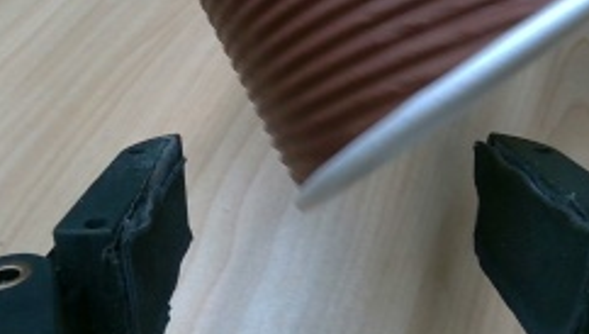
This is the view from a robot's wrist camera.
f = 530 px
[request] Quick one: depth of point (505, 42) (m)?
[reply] 0.077 m
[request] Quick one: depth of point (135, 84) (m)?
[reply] 0.291 m
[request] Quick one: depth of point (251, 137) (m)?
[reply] 0.238 m
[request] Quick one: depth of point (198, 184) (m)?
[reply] 0.226 m
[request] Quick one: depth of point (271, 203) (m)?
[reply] 0.209 m
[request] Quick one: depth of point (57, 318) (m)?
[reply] 0.064 m
